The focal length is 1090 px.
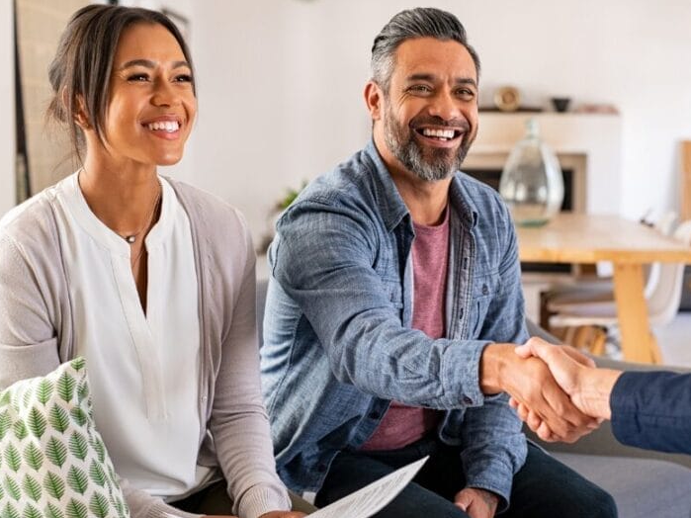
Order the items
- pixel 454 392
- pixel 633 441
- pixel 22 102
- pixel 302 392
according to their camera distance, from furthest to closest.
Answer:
1. pixel 22 102
2. pixel 302 392
3. pixel 454 392
4. pixel 633 441

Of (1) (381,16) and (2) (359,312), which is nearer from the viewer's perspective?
(2) (359,312)

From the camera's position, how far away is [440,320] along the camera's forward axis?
1.99 metres

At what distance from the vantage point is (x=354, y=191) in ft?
6.28

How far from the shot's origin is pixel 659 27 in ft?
26.8

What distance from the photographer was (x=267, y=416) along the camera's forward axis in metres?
1.82

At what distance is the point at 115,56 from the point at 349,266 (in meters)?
0.49

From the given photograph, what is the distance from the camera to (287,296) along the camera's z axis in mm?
1910

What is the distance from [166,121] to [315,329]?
417 millimetres

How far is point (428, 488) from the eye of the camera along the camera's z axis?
6.46ft

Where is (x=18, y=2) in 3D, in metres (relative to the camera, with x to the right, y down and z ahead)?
(-1.49, -1.17, 5.10)

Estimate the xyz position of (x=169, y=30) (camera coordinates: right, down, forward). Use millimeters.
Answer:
(-277, -362, 1747)

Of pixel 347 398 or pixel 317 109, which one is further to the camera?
pixel 317 109

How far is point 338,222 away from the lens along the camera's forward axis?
1.85 meters

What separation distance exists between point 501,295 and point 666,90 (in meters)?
6.59

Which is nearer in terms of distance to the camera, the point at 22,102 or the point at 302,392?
the point at 302,392

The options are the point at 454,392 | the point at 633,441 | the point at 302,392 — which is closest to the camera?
the point at 633,441

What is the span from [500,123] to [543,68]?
0.60 meters

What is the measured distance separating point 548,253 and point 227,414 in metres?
2.16

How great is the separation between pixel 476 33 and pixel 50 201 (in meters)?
7.00

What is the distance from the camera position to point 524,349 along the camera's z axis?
1588 mm

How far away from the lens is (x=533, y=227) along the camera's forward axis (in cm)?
462

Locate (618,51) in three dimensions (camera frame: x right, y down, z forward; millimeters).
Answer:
(2076, -1578, 8202)
